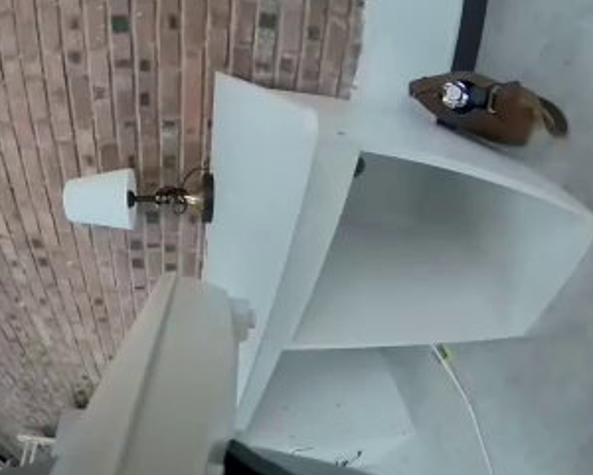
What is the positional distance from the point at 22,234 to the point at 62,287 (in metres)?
0.252

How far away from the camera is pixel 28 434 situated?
1220mm

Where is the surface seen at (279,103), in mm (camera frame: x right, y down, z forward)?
(-10, -126, 288)

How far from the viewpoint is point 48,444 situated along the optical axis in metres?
1.175

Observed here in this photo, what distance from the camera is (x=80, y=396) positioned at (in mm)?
1152

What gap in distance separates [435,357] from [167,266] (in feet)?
3.063

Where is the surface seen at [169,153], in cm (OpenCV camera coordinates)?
(-32.9, -24.2, 77.0)

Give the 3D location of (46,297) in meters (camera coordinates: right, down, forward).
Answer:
(-0.905, 0.192, 0.822)

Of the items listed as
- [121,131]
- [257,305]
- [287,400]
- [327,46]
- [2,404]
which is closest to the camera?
[257,305]

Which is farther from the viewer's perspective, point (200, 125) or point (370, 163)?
point (370, 163)

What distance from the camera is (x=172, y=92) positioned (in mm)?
700

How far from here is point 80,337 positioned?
3.164 feet

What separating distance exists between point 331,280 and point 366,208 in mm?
353

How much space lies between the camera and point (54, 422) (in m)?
1.221

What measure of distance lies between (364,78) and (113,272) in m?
0.967

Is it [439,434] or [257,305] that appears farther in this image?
[439,434]

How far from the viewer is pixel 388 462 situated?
100.6cm

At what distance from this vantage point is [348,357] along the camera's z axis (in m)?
1.150

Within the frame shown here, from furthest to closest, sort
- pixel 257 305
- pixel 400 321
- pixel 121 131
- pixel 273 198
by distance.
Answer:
pixel 121 131 > pixel 400 321 > pixel 257 305 > pixel 273 198

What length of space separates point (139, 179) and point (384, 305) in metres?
0.696

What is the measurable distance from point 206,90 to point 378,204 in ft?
1.835

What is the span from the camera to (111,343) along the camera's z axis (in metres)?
1.032

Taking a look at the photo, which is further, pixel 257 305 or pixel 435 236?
pixel 435 236
